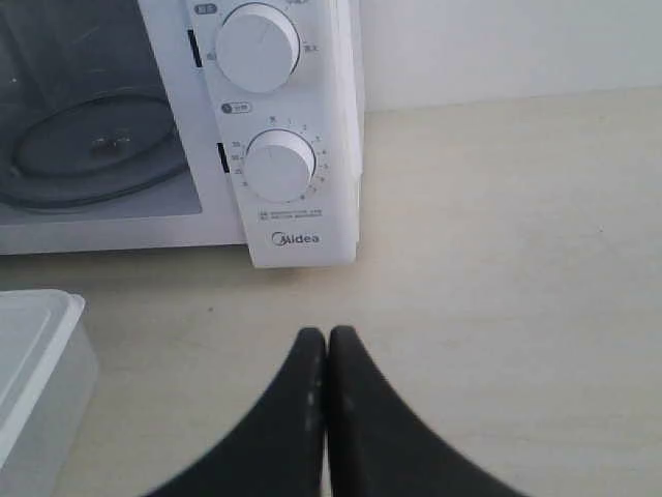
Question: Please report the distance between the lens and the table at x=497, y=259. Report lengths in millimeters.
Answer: 410 mm.

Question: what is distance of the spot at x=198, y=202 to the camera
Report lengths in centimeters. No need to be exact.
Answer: 43 cm.

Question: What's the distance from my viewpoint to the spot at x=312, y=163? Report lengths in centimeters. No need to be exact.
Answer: 33 cm.

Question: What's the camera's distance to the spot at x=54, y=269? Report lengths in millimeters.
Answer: 467 mm.

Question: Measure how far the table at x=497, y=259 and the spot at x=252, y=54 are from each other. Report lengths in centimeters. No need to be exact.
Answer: 25 cm.

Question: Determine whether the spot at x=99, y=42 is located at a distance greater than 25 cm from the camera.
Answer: Yep.

